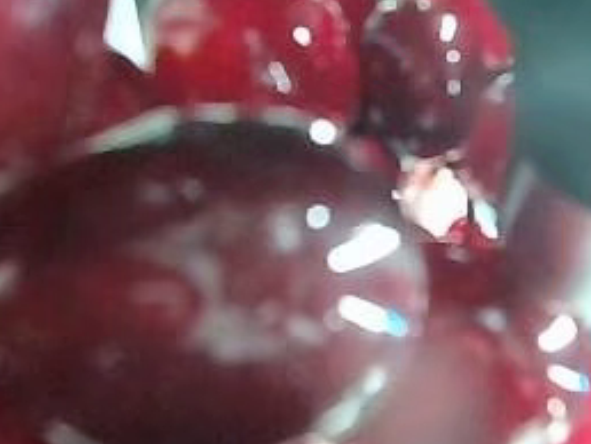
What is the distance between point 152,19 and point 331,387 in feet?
0.158

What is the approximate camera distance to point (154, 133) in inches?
2.66

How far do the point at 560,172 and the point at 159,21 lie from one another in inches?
1.96

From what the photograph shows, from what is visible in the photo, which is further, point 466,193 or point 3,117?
point 466,193

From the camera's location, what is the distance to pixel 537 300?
7.2 cm

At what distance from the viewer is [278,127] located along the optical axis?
0.230ft

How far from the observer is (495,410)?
0.075 m

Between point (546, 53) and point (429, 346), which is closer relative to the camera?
point (546, 53)

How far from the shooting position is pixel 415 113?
94 mm

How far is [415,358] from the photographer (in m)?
0.073

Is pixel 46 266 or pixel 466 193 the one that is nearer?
pixel 46 266

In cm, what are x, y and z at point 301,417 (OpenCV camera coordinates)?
(0.1, 1.8, 6.7)

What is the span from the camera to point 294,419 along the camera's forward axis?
0.222ft

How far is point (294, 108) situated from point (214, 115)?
0.067 ft

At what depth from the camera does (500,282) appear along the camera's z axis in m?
0.073

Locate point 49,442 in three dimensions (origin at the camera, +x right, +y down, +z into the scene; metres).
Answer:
(-0.024, 0.022, 0.074)

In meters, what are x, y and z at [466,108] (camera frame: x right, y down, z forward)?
(0.023, -0.015, 0.092)

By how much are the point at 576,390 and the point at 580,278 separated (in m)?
0.016

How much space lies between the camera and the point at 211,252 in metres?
0.063
